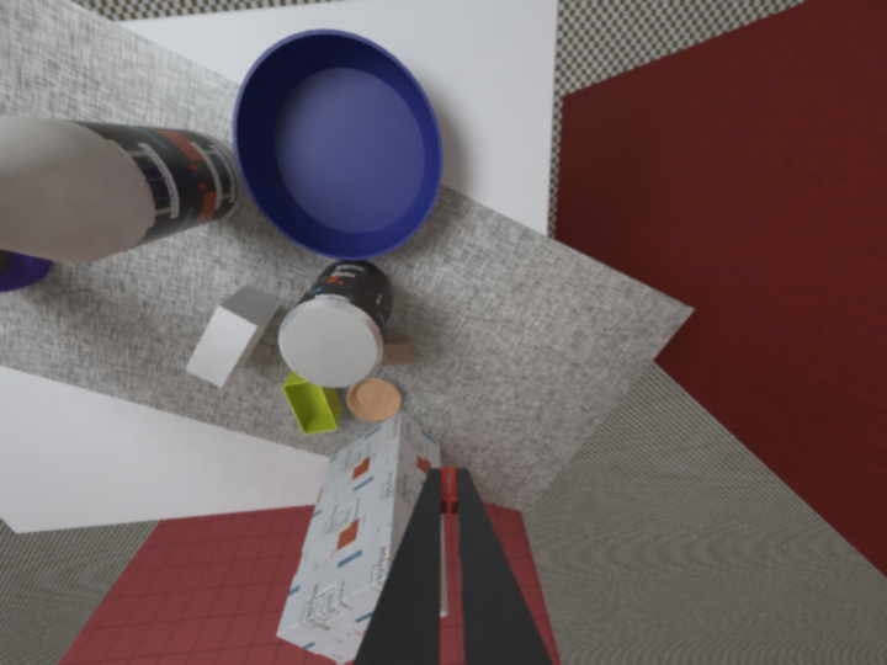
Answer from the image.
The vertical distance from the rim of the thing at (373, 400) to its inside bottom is 0.3 inches.
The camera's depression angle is 63 degrees.
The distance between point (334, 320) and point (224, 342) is 5.2 inches.
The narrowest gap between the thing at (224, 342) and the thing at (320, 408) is 1.7 inches.
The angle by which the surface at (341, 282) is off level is 90 degrees.
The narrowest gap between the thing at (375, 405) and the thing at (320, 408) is 0.5 inches.
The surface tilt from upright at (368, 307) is 1 degree.
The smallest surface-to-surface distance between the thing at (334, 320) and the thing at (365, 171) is 0.4 inches.
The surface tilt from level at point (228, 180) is 90 degrees.
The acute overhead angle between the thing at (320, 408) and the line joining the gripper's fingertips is 82 degrees.
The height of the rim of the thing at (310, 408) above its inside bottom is 1.1 inches.
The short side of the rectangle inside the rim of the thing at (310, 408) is 1.4 inches.
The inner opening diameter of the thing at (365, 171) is 5.7 inches.
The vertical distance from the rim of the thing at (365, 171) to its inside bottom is 1.7 inches.
